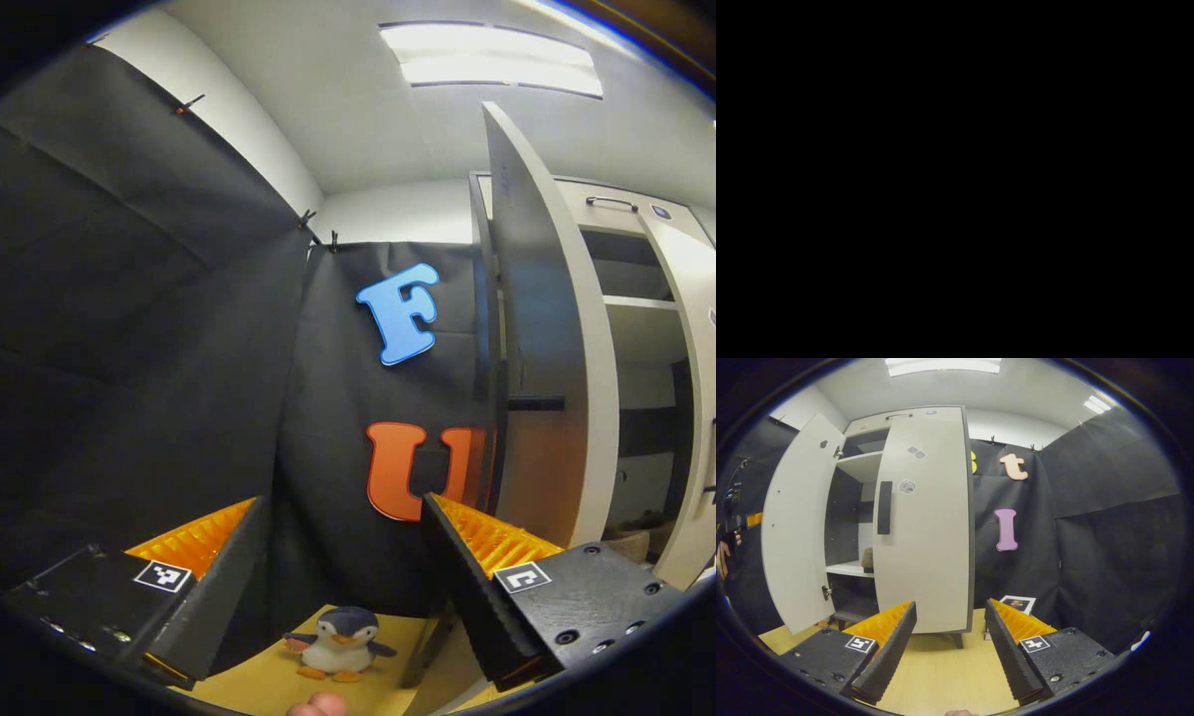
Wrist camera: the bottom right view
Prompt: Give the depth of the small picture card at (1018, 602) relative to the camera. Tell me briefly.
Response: Roughly 65.0cm from the viewpoint.

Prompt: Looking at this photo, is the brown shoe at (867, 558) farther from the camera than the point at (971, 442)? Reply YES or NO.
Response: NO

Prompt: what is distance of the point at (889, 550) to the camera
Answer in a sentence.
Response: It's roughly 40.0cm from the lens.

